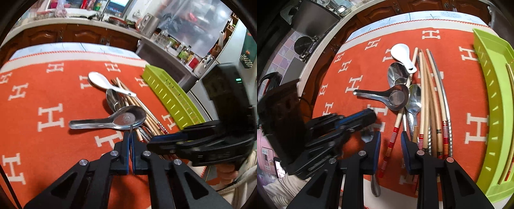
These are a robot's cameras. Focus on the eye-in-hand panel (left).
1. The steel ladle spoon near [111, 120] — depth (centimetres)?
15.8 cm.
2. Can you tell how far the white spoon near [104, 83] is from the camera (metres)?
0.215 m.
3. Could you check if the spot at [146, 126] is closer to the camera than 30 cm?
Yes.
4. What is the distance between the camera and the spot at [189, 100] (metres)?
0.312 m.
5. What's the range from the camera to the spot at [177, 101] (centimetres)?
24.3 cm.
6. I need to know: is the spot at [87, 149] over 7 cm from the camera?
Yes.
